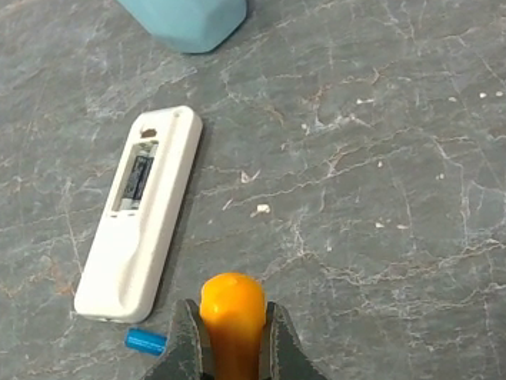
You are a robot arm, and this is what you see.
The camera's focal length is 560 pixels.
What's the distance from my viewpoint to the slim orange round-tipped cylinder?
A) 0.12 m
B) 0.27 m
A) 0.12 m
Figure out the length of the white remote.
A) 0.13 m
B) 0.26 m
A) 0.13 m
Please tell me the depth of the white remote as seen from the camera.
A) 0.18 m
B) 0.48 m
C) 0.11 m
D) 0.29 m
D) 0.29 m
